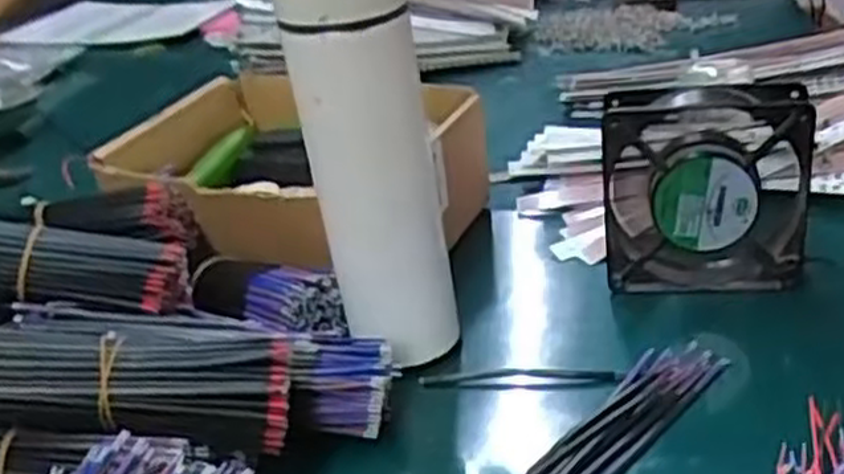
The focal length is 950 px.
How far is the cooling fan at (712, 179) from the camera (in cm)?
58.2
